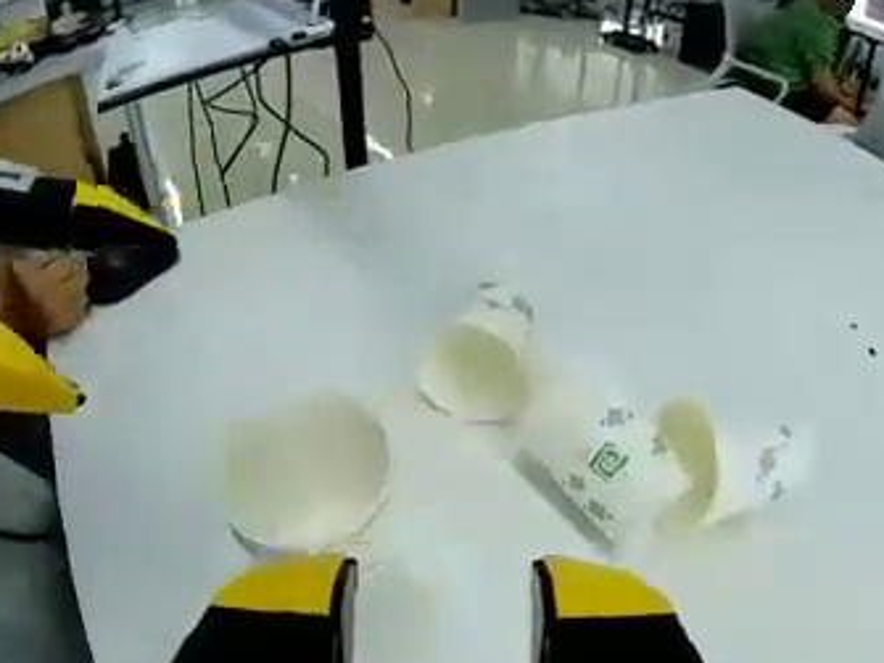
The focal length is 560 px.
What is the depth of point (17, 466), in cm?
26.1
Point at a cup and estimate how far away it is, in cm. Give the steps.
Pixel: (473, 379)
Edges: (471, 421), (479, 292)
Size in pixels = √((479 − 471)² + (421 − 292)²) = 129 px
Actual size ≈ 8.3 cm
Depth = focal length × actual size / size in pixels = 560 × 8.3 / 129 = 36.0 cm
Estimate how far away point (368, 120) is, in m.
2.586
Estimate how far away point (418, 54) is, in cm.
353.2
